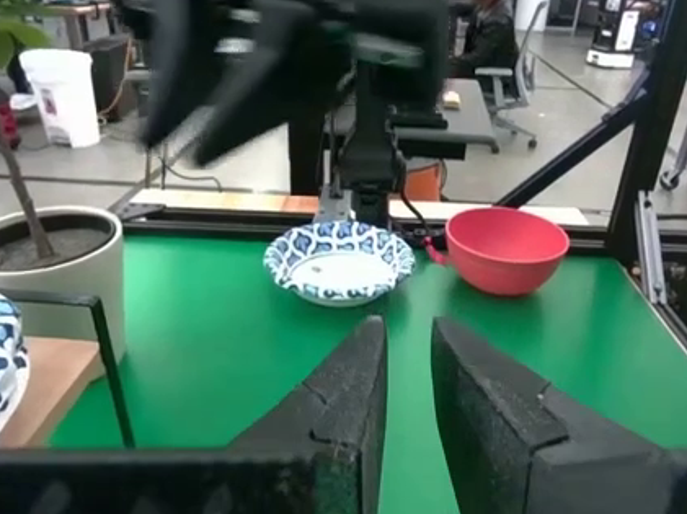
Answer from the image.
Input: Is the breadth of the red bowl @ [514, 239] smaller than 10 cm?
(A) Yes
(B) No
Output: (B) No
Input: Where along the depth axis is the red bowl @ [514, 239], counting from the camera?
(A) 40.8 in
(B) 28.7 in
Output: (B) 28.7 in
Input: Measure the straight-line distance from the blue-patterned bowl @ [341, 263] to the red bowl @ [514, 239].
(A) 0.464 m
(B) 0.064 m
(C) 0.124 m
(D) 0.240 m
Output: (D) 0.240 m
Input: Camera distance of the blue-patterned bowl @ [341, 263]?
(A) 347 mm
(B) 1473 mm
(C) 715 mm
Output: (C) 715 mm
